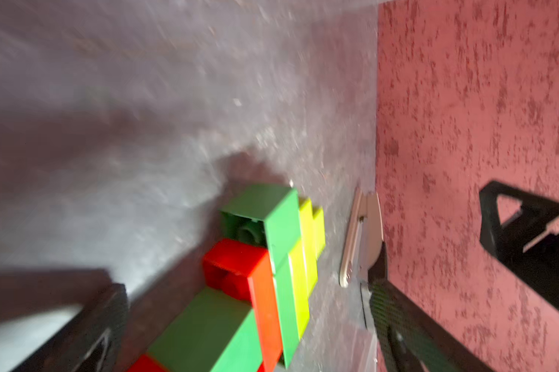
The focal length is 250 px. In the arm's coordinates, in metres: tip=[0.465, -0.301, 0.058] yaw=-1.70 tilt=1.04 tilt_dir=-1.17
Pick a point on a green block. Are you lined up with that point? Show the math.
Green block: pixel (208, 344)
Where the gripper would land, going straight down: (174, 265)
Error right in the image ≈ -0.002 m
Error up in the image ≈ -0.024 m
Image right, in the arm's axes = (cos(yaw), sin(yaw)) = (cos(-1.70), sin(-1.70)) = (-0.129, -0.992)
Image up, in the arm's axes = (-sin(yaw), cos(yaw)) = (0.992, -0.129)
Move = error right × image right + error up × image up = -0.002 × (-0.129, -0.992) + (-0.024) × (0.992, -0.129) = (-0.024, 0.005) m
New position = tip + move = (0.465, -0.301) + (-0.024, 0.005) = (0.441, -0.296) m
Distance to move = √((-0.024)² + 0.005²) = 0.025 m
Lined up (within 0.02 m)? 0.025 ≥ 0.02, so no
